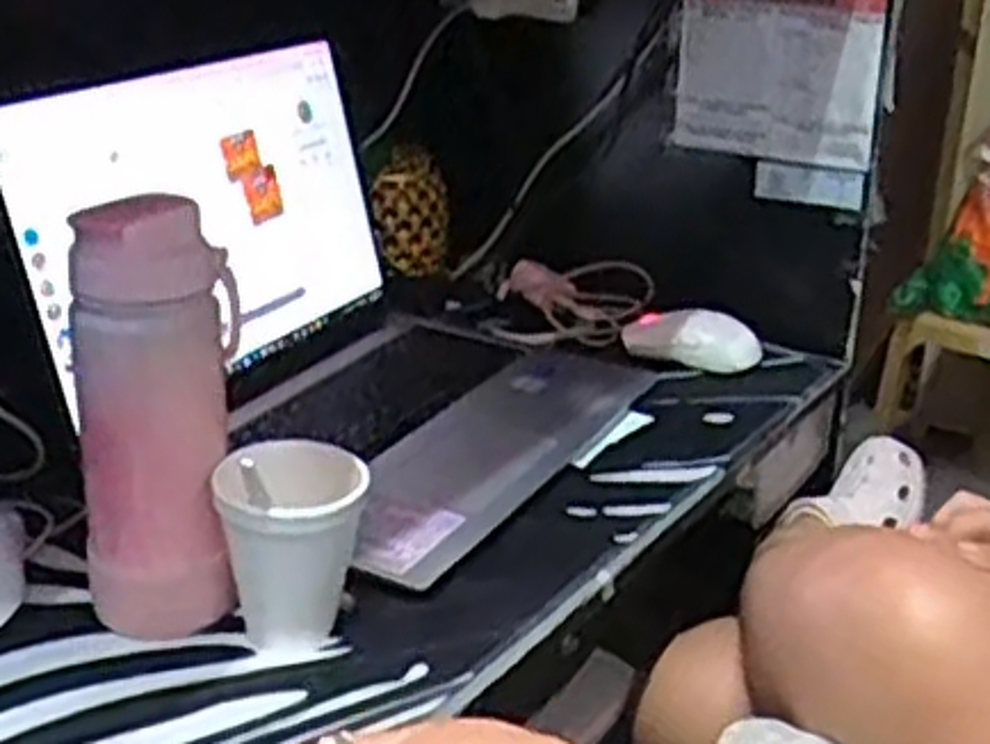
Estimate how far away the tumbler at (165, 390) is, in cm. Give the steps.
Endpoints: (152, 194), (168, 639)
Actual span ≈ 22.9 cm
Span in the image = √((168 - 152)² + (639 - 194)²) = 445 px
Focal length ≈ 1300 px
Distance = focal length · actual span / span in the image = 1300 · 22.9 / 445 = 66.9 cm
